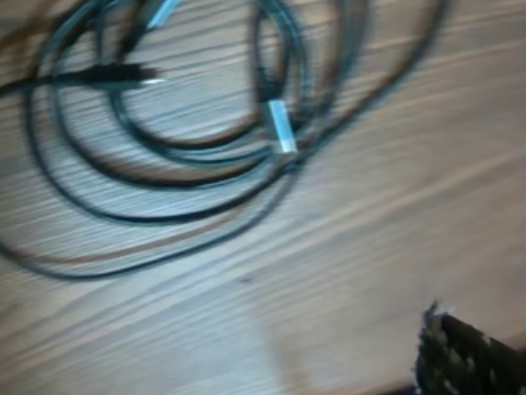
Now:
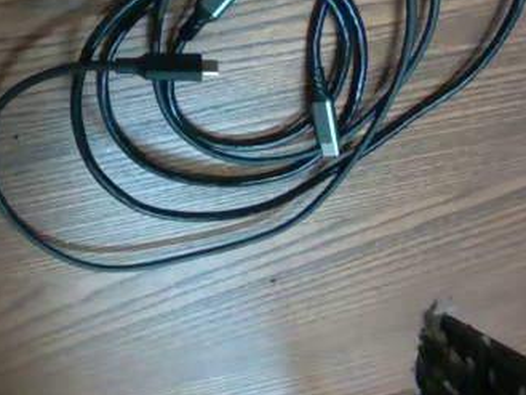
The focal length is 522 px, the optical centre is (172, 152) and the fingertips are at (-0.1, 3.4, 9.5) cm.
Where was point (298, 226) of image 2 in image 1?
[265, 224]
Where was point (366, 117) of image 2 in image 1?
[317, 113]
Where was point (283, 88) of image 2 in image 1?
[233, 91]
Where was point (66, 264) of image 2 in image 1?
[39, 278]
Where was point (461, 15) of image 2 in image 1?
[396, 8]
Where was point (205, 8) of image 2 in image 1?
[142, 19]
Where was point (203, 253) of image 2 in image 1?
[174, 257]
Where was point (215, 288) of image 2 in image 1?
[190, 292]
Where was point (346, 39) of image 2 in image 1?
[284, 39]
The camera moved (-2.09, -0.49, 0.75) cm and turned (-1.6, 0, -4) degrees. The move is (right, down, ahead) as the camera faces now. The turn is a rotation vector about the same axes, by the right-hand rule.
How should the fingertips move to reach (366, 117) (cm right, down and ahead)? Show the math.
In image 1: (317, 113)
Lens distortion: small
Without the rotation = (317, 113) rotated by (1.6, 0, 4) degrees = (320, 109)
Parallax in x = 320 - 366 = -46 px
Pixels from centre = 320 - 172 = 148 px
Depth = (focal length × move right - pixels from centre × move ahead) / parallax = (522 × (-2.09) - 148 × 0.75) / (-46) = (-1090.98 - 111) / (-46) = -1201.98 / (-46) = 26.1 cm
Right of the camera = (x - centre x) × depth / focal length = (366 - 172) × 26.1 / 522 = 9.7 cm
Down from the camera = (y - centre y) × depth / focal length = (117 - 152) × 26.1 / 522 = -1.8 cm
Offset = (right, down, depth) - fingertips = (9.7, -1.8, 26.1) - (-0.1, 3.4, 9.5) = (9.8, -5.2, 16.6) cm
Between the fingers? no
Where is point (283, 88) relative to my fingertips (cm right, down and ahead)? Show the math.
In image 1: (233, 91)
Lens distortion: small
Without the rotation = (233, 91) rotated by (1.6, 0, 4) degrees = (238, 81)
Parallax in x = 238 - 283 = -45 px
Pixels from centre = 238 - 172 = 66 px
Depth = (focal length × move right - pixels from centre × move ahead) / parallax = (522 × (-2.09) - 66 × 0.75) / (-45) = (-1090.98 - 49.5) / (-45) = -1140.48 / (-45) = 25.3 cm
Right of the camera = (x - centre x) × depth / focal length = (283 - 172) × 25.3 / 522 = 5.4 cm
Down from the camera = (y - centre y) × depth / focal length = (88 - 152) × 25.3 / 522 = -3.1 cm
Offset = (right, down, depth) - fingertips = (5.4, -3.1, 25.3) - (-0.1, 3.4, 9.5) = (5.5, -6.5, 15.8) cm
Between the fingers? no
